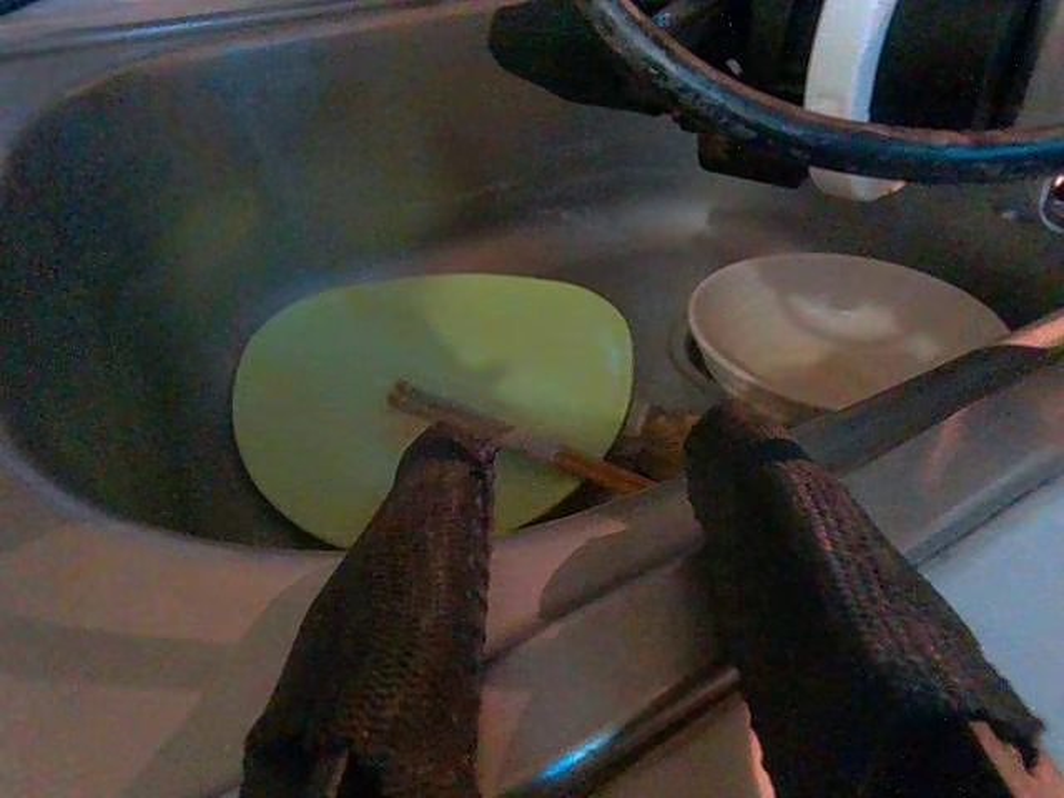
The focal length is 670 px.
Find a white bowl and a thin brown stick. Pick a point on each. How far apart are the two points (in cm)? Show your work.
White bowl: at (830, 325), depth: about 40.0 cm
Thin brown stick: at (514, 439), depth: about 34.7 cm
Offset across the image: about 19.9 cm
Depth offset = 40.0 - 34.7 = 5.3 cm
Straight-line distance = sqrt(offset across the image^2 + depth offset^2) = sqrt(19.9^2 + 5.3^2) = 20.6 cm
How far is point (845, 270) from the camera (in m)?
0.41
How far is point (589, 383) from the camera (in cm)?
37.9
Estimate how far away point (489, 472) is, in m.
0.09
